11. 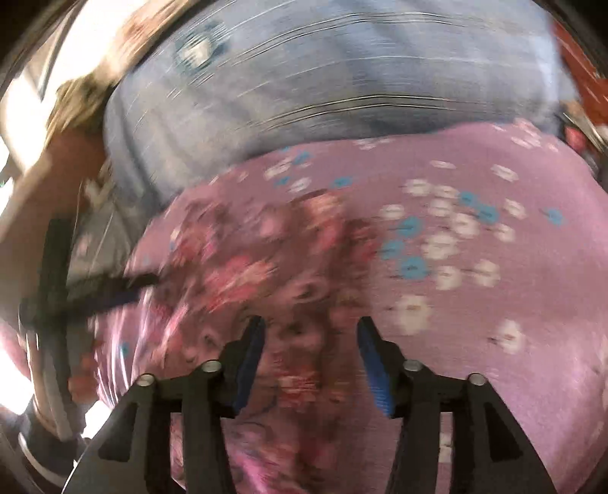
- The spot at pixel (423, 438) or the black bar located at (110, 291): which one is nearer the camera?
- the spot at pixel (423, 438)
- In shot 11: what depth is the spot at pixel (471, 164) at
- 0.193 m
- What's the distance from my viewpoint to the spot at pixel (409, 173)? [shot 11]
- 0.222 m
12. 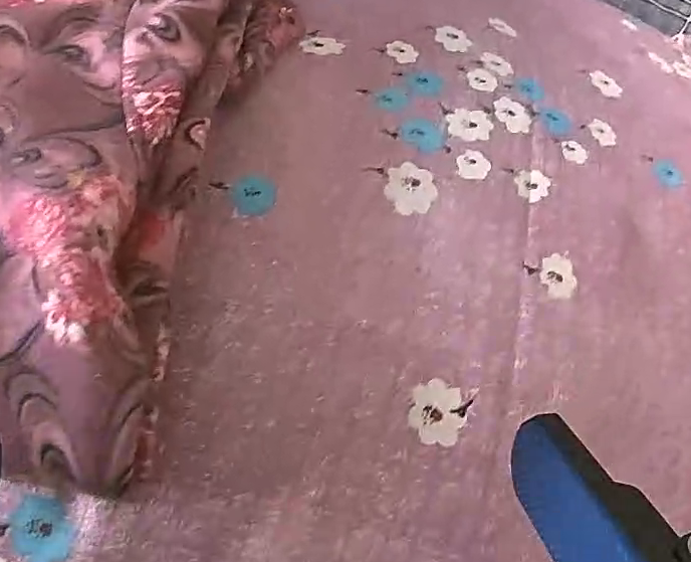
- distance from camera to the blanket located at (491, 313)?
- 0.229 m
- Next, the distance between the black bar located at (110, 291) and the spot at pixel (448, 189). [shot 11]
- 0.312 m
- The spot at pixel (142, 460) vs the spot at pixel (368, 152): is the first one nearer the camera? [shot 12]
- yep
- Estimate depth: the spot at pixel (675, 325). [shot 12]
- 0.249 m
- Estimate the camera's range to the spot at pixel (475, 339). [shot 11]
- 0.110 m
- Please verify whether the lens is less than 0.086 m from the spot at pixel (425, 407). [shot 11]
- yep
